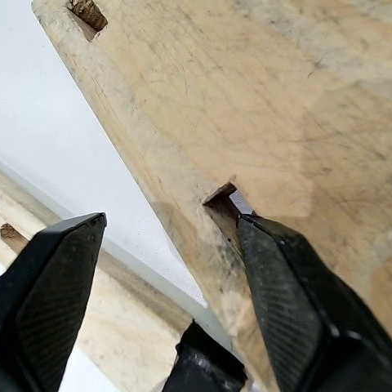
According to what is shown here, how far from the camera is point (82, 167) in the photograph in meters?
0.154

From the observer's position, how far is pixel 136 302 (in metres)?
0.112

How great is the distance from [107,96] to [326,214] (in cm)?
11.4

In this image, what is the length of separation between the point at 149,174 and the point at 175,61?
0.054m

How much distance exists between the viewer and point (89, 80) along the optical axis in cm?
13.6

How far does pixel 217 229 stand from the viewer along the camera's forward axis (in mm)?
96

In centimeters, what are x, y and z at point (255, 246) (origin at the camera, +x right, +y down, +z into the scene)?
(2.0, 1.7, 8.3)

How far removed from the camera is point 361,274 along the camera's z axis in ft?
0.261

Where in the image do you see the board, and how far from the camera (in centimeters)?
(283, 98), 9.8 centimeters

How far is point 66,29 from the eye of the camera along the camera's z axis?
0.147m

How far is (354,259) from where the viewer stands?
0.081 meters

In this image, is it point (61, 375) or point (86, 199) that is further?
point (86, 199)

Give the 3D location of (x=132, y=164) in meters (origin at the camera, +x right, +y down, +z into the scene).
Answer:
(-0.030, -0.015, 0.115)

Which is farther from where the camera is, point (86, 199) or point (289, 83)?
point (86, 199)

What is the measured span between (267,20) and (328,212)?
0.082 metres

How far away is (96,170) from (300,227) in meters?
0.120

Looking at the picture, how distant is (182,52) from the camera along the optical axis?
11.6cm

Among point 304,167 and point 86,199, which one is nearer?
point 304,167
